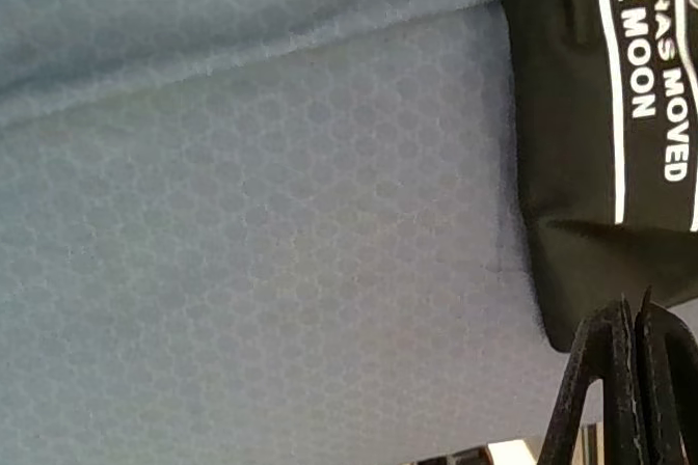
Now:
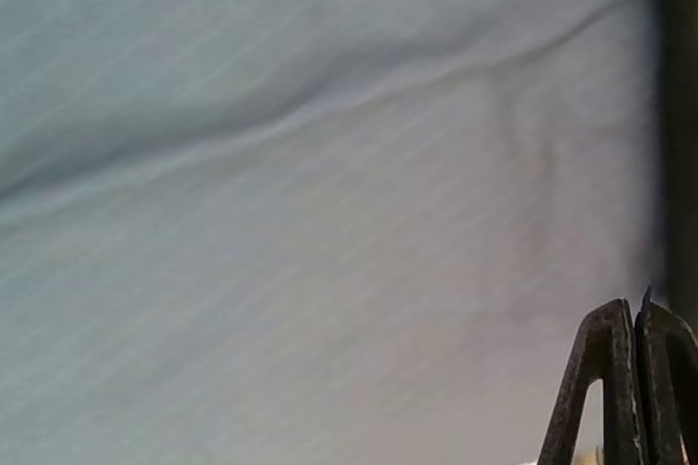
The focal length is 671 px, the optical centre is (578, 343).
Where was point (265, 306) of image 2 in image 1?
[271, 240]
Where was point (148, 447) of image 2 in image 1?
[137, 387]
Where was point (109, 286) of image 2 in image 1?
[107, 205]
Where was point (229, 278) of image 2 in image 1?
[235, 207]
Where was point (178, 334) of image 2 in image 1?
[177, 264]
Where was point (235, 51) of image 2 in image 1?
out of view
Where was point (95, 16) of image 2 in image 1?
out of view
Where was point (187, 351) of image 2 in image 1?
[186, 283]
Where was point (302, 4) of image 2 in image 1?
out of view
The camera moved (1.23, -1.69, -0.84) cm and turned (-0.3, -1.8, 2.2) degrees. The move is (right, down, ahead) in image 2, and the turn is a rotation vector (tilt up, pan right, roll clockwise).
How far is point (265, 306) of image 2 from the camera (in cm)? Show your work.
In image 1: (271, 240)
Lens distortion: small
With the camera's turn undone = (271, 240) rotated by (0.3, 1.8, -2.2) degrees = (292, 249)
Shift in y = 249 - 306 = -57 px
Pixels from centre = 249 - 343 = -94 px
Depth = (focal length * move down - pixels from centre * move ahead) / shift = (671 * (-1.69) - (-94) * (-0.84)) / (-57) = (-1133.99 - 78.96) / (-57) = -1212.95 / (-57) = 21.3 cm
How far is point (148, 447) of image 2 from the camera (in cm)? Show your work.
In image 1: (137, 387)
Lens distortion: too large to triangulate
Depth ~ 21.9 cm
